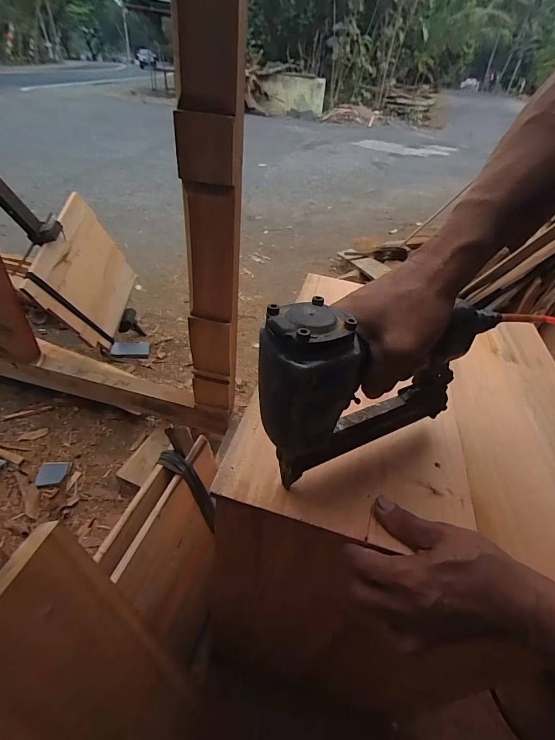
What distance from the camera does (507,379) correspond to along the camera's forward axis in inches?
20.21

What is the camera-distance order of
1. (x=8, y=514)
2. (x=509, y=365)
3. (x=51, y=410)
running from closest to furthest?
(x=509, y=365) → (x=8, y=514) → (x=51, y=410)

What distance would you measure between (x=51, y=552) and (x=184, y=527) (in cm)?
31.7

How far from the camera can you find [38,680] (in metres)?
0.340

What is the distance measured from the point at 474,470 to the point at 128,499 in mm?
962

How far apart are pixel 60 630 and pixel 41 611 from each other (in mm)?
34

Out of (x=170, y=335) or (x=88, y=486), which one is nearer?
(x=88, y=486)

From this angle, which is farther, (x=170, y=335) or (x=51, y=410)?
(x=170, y=335)

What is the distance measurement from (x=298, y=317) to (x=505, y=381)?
42.9 centimetres

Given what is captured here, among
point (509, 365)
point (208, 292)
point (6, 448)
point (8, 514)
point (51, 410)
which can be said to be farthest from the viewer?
point (51, 410)

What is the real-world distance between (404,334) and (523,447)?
11.50 inches

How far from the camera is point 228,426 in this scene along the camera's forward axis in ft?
3.665

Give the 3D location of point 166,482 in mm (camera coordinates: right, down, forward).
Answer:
(-201, 203, 639)

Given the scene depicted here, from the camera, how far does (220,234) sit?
760mm

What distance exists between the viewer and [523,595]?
242 millimetres

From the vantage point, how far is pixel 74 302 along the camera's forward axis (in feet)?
4.288

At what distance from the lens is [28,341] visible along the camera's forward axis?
123.5 centimetres

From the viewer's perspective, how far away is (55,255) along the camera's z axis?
1.244m

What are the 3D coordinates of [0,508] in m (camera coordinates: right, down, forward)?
(-0.770, 0.385, 0.985)

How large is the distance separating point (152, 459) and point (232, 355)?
1.384 ft

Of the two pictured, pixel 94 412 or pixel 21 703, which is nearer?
pixel 21 703

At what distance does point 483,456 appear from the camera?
395 mm

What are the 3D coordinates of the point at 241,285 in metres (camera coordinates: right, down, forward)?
(-0.223, -0.529, 2.225)
